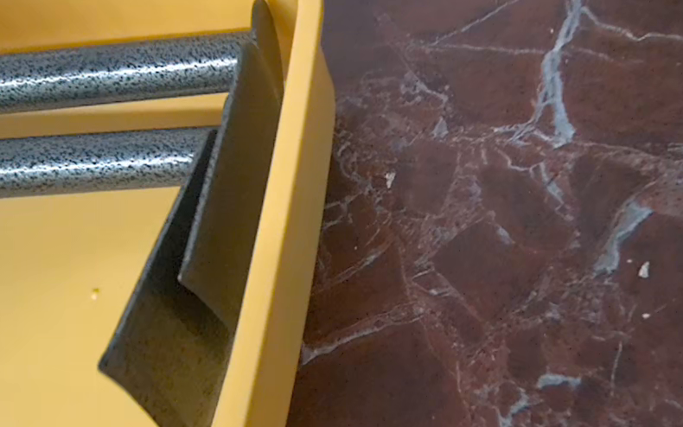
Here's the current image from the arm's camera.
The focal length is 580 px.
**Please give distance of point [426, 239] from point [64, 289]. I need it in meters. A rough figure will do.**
approx. 0.16 metres

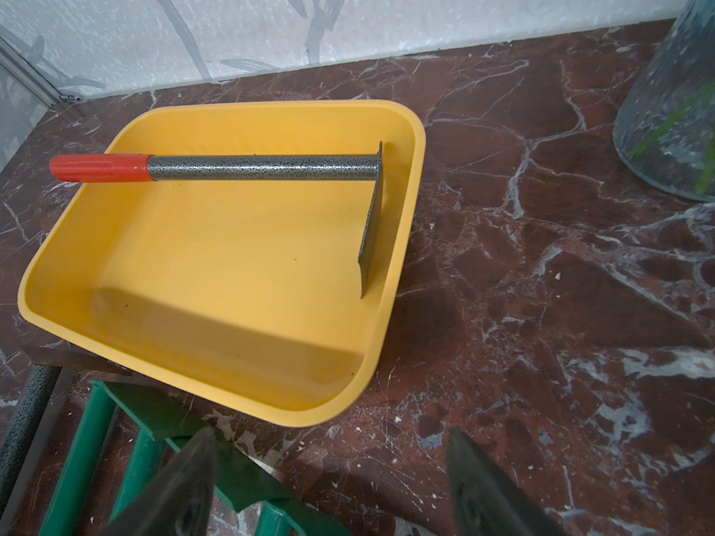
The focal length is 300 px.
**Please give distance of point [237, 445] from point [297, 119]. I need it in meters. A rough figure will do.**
approx. 0.28 metres

